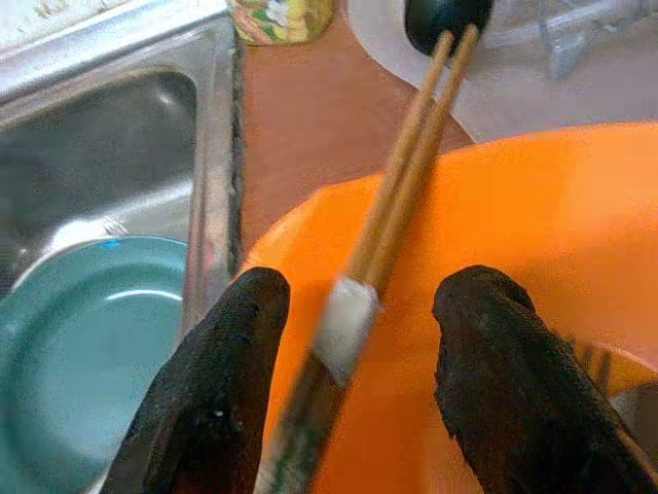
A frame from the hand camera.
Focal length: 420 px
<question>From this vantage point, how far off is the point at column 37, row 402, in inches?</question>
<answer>13.6 in.</answer>
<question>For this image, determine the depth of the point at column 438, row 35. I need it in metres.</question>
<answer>0.222 m.</answer>
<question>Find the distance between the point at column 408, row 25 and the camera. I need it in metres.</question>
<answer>0.231 m.</answer>
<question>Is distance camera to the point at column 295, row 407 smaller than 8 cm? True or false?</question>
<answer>False.</answer>
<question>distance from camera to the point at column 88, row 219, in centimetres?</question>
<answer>48.4 cm.</answer>
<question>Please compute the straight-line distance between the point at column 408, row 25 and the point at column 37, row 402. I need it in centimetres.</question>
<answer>40.2 cm.</answer>
